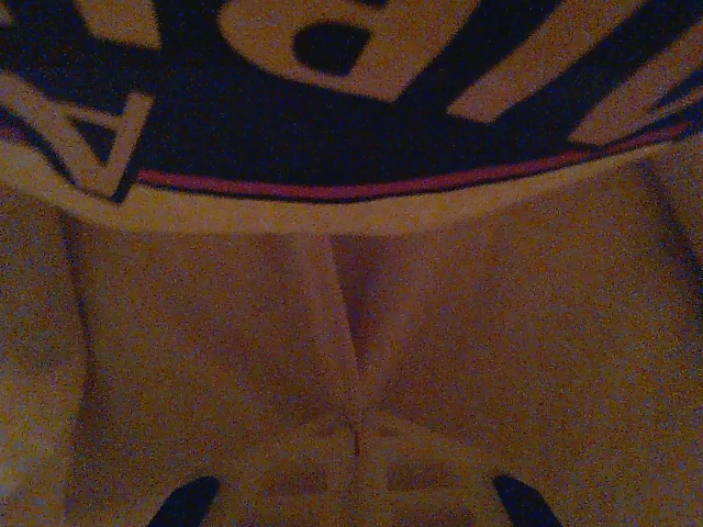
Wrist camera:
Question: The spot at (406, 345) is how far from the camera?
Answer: Close to 0.104 m.

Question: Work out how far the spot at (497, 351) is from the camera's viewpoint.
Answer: Estimated at 0.110 m.

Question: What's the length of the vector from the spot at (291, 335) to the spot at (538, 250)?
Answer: About 0.068 m, straight-line.

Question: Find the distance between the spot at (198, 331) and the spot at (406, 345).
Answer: Looks like 0.049 m.

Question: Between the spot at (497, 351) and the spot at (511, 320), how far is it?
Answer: I'd say 0.009 m.

